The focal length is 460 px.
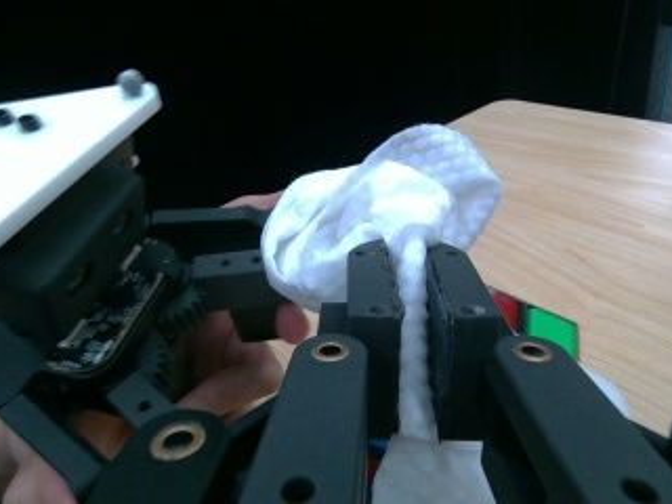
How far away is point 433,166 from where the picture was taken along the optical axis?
0.381ft

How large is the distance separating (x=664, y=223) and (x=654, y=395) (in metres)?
0.165

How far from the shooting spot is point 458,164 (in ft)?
0.369

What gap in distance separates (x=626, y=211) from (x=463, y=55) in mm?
1131

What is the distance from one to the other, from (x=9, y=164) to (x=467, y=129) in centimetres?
53.9

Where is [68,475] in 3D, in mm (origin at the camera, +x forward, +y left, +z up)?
(107, 60, -51)

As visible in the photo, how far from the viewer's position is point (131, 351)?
132mm

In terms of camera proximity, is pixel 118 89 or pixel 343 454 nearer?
pixel 343 454

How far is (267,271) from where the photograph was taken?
13.6 centimetres

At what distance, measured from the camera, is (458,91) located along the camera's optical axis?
136.9 centimetres

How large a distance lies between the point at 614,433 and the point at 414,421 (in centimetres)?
3.8

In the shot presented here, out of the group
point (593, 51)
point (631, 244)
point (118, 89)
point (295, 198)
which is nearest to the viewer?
point (118, 89)

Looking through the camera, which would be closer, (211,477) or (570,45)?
(211,477)

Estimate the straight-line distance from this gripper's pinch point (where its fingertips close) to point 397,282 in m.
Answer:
0.017

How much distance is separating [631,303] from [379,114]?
40.46 inches

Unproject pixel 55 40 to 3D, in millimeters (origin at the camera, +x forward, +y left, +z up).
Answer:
(793, 468, 355)

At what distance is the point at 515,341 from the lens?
2.78 inches

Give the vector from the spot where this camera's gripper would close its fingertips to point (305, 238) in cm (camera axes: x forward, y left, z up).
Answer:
(1.4, 2.4, 1.0)

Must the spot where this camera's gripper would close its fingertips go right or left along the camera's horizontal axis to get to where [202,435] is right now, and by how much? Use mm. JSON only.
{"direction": "left", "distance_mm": 32}

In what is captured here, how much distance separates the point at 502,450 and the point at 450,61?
1414mm

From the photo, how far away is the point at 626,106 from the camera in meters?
1.247

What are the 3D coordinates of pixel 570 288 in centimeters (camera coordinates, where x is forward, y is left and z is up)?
(30.1, -16.0, -2.5)

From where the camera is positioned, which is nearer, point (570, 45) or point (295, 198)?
point (295, 198)

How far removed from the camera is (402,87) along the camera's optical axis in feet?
4.058

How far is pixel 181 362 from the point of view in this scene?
0.177 m

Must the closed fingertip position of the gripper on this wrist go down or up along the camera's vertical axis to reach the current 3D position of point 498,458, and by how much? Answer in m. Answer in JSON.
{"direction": "down", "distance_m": 0.025}

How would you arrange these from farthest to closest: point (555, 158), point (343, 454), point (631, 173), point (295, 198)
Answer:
point (555, 158) → point (631, 173) → point (295, 198) → point (343, 454)
